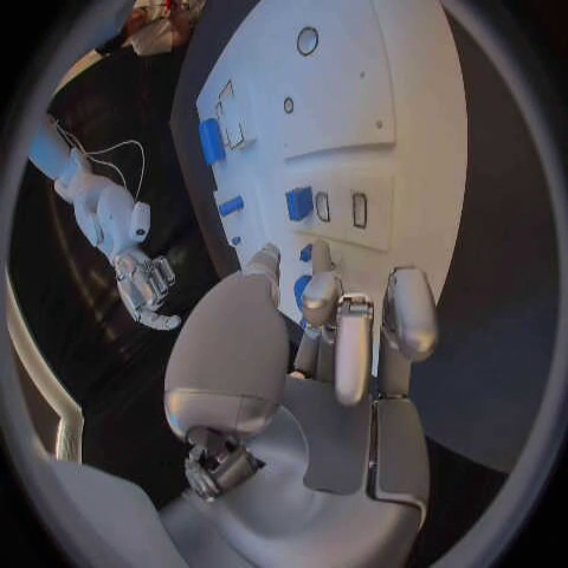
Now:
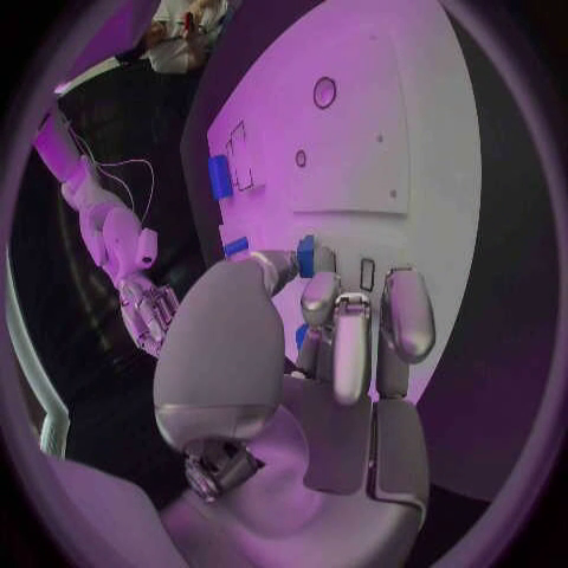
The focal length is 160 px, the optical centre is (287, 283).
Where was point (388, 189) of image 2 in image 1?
[374, 121]
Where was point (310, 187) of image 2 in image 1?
[299, 131]
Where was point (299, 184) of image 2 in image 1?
[288, 130]
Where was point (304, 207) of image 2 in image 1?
[294, 152]
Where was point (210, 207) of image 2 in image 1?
[203, 175]
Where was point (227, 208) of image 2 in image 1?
[220, 170]
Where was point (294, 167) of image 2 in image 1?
[282, 115]
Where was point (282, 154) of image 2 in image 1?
[270, 105]
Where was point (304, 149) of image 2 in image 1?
[291, 96]
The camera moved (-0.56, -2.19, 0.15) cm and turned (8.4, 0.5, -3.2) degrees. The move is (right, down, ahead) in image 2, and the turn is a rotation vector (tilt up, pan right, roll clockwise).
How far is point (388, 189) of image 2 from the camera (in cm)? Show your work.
Match in image 1: (374, 121)
Lens distortion: too large to triangulate
Depth ≈ 9.0 cm
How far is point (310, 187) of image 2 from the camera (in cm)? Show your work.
Match in image 1: (299, 131)
Lens distortion: too large to triangulate
Depth ≈ 13.5 cm
